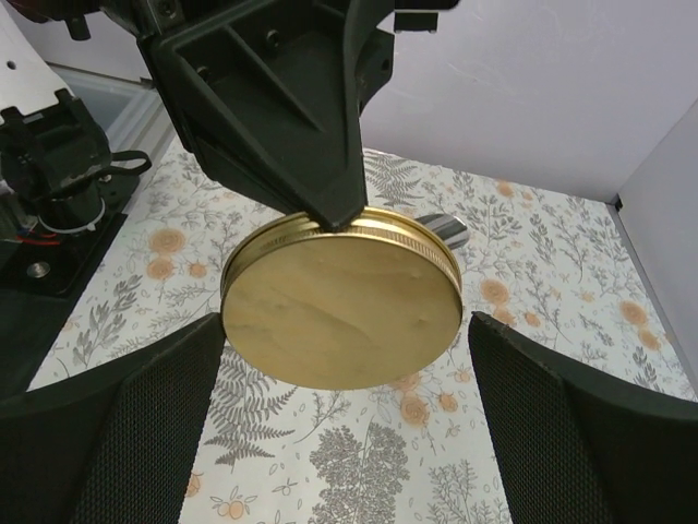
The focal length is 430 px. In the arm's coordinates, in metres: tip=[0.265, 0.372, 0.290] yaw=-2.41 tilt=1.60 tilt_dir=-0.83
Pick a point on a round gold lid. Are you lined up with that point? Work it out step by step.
Round gold lid: at (352, 308)
Spot straight below the gripper: (345, 321)
Error right in the image: about 0.000 m
Error up in the image: about -0.001 m
Image right, in the arm's axes = (cos(yaw), sin(yaw)) = (cos(-2.41), sin(-2.41)) = (-0.744, -0.668)
Image up, in the arm's axes = (-sin(yaw), cos(yaw)) = (0.668, -0.744)
Move = error right * image right + error up * image up = 0.000 * (-0.744, -0.668) + (-0.001) * (0.668, -0.744) = (-0.001, 0.001) m
Goal = tip + move = (0.265, 0.372) + (-0.001, 0.001) = (0.264, 0.373) m
Length of the move = sqrt((-0.001)^2 + 0.001^2) = 0.001 m
Lined up (within 0.02 m)? 0.001 < 0.02, so yes
